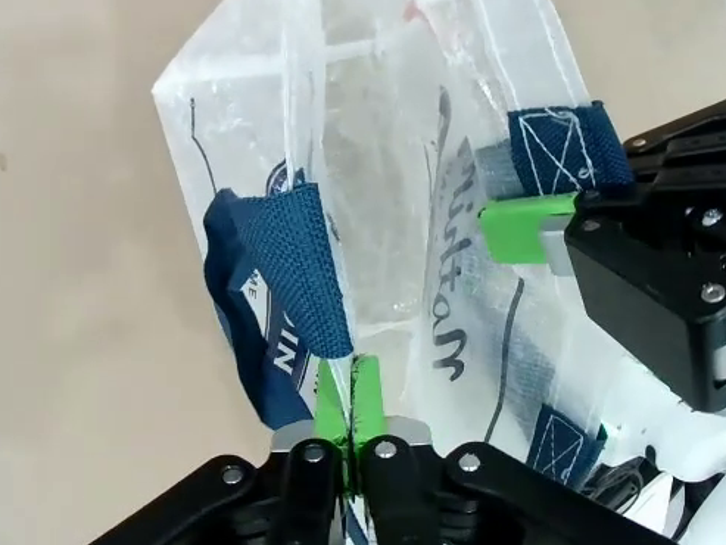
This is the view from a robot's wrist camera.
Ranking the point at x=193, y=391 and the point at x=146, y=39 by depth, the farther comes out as the point at x=193, y=391.
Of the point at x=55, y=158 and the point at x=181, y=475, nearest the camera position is the point at x=55, y=158.
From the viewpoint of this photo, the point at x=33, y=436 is 36.7 cm away.
